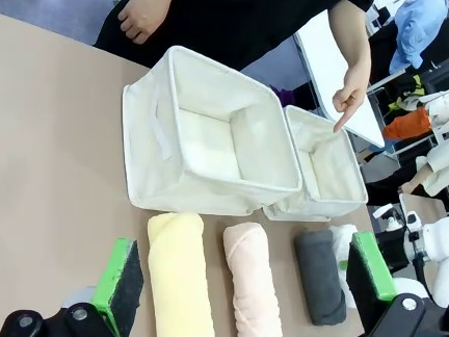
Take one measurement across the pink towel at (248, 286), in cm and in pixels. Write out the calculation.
Real size: about 6.4 cm
Endpoints: (234, 289), (273, 283)
Size in the image = sqrt((273 - 234)^2 + (289 - 283)^2) = 39 px
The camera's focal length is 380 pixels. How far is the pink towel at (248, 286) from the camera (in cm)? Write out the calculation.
Depth = focal length * real size / size in the image = 380 * 6.4 / 39 = 62.4 cm
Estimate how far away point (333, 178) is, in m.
0.962
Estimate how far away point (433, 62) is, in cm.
459.0
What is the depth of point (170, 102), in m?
0.518
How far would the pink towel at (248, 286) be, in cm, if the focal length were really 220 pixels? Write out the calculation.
Depth = focal length * real size / size in the image = 220 * 6.4 / 39 = 36.1 cm
